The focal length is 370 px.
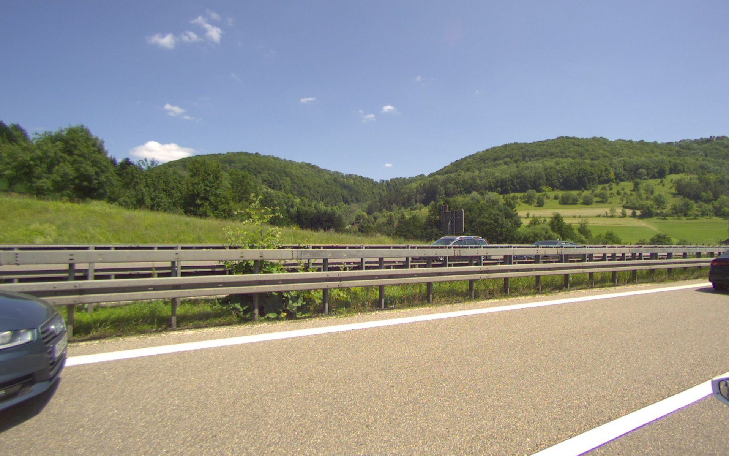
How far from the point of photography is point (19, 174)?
42337 millimetres

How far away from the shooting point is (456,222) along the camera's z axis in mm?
34886

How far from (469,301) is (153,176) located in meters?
55.3

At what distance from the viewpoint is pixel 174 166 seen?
179 ft

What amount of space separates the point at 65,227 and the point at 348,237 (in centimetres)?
1992

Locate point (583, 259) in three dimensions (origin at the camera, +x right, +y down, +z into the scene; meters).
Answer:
(6.52, 0.84, 11.26)

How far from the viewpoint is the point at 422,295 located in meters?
8.75

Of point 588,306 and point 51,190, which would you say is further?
point 51,190

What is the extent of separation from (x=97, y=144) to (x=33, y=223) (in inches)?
1208

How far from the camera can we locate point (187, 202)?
190ft

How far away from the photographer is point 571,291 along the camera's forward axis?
964cm

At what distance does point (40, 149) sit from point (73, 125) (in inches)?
268

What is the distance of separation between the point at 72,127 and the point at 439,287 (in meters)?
54.8

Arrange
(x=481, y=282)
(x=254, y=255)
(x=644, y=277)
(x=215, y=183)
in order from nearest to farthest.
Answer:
(x=254, y=255) < (x=481, y=282) < (x=644, y=277) < (x=215, y=183)

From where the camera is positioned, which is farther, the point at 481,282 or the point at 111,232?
the point at 111,232

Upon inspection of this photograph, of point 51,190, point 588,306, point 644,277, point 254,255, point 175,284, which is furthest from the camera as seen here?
point 51,190

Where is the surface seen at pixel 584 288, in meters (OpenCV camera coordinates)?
(5.86, 1.51, 10.11)

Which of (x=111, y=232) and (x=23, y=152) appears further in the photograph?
(x=23, y=152)

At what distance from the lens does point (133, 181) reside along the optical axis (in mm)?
50369

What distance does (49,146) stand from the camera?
4426 cm

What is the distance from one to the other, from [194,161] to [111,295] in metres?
58.0

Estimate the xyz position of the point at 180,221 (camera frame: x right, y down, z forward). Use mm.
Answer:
(-13798, -673, 27637)

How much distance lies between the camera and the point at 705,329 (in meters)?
6.12
